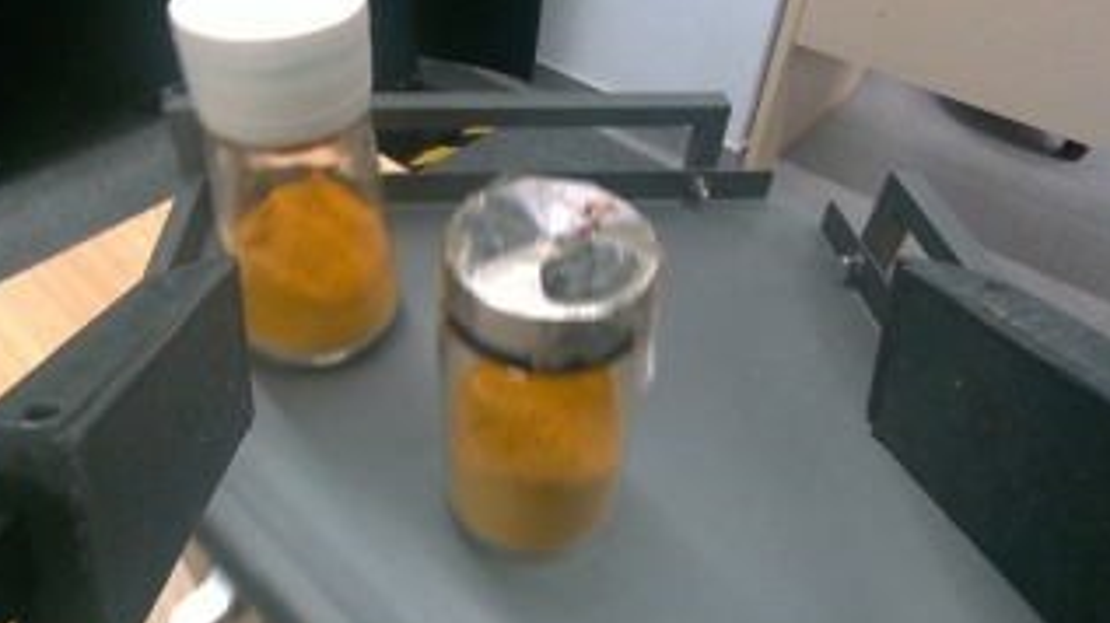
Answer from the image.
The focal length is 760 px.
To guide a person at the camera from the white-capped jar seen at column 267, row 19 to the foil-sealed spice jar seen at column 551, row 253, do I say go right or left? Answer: right
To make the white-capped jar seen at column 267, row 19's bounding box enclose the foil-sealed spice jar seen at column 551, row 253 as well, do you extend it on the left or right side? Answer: right
